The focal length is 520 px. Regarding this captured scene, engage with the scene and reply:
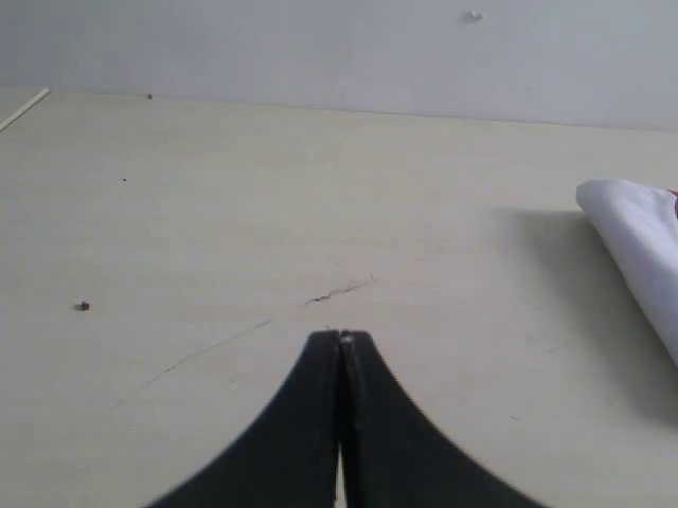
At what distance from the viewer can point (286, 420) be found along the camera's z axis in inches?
3.12

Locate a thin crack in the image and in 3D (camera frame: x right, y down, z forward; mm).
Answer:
[341, 290], at (4, 44, 386)

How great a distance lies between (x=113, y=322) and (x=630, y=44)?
63.5cm

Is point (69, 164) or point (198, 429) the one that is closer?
point (198, 429)

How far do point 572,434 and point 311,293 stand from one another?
7.33 inches

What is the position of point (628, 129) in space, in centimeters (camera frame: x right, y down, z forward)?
(37.6, -13.0, 67.8)

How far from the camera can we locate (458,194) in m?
0.513

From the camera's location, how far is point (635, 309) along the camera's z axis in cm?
39.0

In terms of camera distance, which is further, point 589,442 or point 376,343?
point 376,343

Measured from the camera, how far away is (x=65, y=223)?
431 millimetres

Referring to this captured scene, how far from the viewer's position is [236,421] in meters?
0.293

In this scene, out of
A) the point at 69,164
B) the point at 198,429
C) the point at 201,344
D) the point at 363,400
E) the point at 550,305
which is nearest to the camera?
the point at 363,400

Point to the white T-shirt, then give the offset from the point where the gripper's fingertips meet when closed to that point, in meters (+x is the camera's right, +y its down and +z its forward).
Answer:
(637, 242), offset (0.221, -0.023, 0.272)

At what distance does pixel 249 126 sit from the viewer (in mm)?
608

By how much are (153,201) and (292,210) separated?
124mm

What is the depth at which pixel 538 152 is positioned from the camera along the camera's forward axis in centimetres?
60.3

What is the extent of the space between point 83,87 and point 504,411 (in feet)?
1.991

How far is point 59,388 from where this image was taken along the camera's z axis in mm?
304

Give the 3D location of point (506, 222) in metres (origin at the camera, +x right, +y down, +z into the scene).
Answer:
(0.154, -0.007, 0.475)
